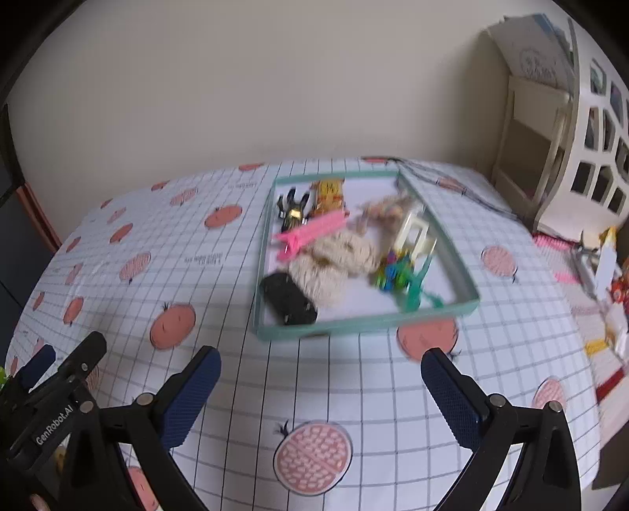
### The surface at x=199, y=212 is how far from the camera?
Around 0.412 m.

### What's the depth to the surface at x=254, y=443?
About 0.167 m.

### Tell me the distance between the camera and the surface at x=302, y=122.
0.495 m, roughly.

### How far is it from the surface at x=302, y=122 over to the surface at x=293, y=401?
Just about 0.568 m.

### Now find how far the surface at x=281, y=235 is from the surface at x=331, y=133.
~0.390 m

